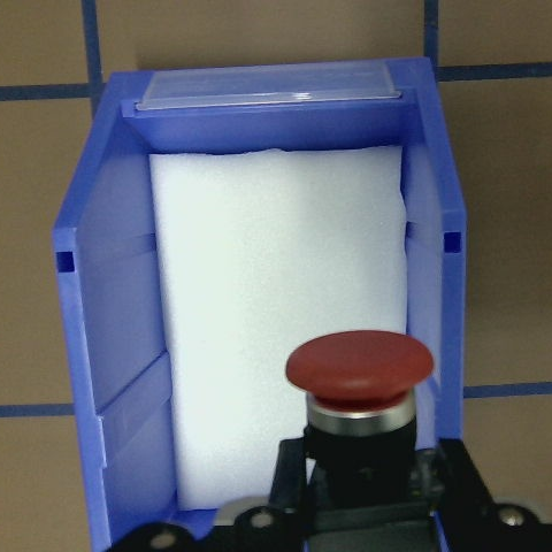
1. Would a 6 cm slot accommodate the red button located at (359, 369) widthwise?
Yes
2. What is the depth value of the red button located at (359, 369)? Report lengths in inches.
Approximately 5.4 in.
